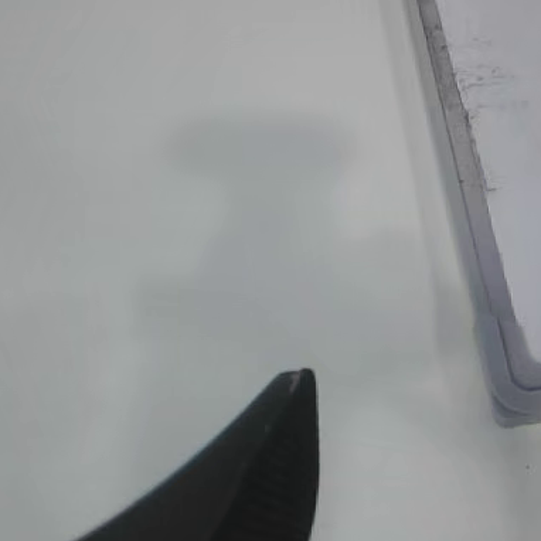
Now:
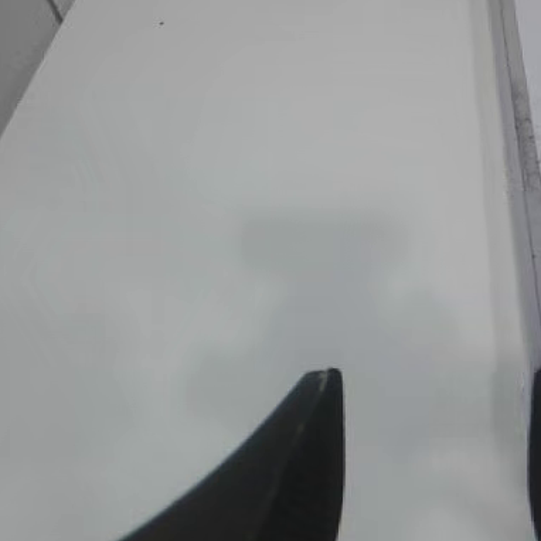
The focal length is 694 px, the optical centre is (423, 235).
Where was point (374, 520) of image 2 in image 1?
[328, 484]
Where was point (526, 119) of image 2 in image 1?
[436, 27]
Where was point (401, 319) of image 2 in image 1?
[329, 268]
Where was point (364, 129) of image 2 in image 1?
[261, 60]
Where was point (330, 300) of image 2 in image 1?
[251, 259]
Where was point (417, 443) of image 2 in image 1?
[362, 398]
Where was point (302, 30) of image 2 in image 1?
out of view
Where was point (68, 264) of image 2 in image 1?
out of view
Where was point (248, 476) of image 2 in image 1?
on the gripper
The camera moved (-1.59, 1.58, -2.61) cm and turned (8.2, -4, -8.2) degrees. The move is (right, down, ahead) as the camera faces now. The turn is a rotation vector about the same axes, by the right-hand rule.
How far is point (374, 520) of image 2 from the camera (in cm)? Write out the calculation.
Match in image 1: (328, 484)
Lens distortion: small
Corrected for the turn = (328, 484) rotated by (-8.2, 4, 8.2) degrees = (329, 586)
Disparity in y = 586 - 520 = 66 px
Pixels from centre = 586 - 235 = 351 px
Depth = (focal length * move down - pixels from centre * move ahead) / disparity = (694 * 1.58 - 351 * (-2.61)) / 66 = (1096.52 - (-916.11)) / 66 = 2012.63 / 66 = 30.5 cm
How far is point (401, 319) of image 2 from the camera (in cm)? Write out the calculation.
Match in image 1: (329, 268)
Lens distortion: small
Corrected for the turn = (329, 268) rotated by (-8.2, 4, 8.2) degrees = (366, 357)
Disparity in y = 357 - 319 = 38 px
Pixels from centre = 357 - 235 = 122 px
Depth = (focal length * move down - pixels from centre * move ahead) / disparity = (694 * 1.58 - 122 * (-2.61)) / 38 = (1096.52 - (-318.42)) / 38 = 1414.94 / 38 = 37.2 cm
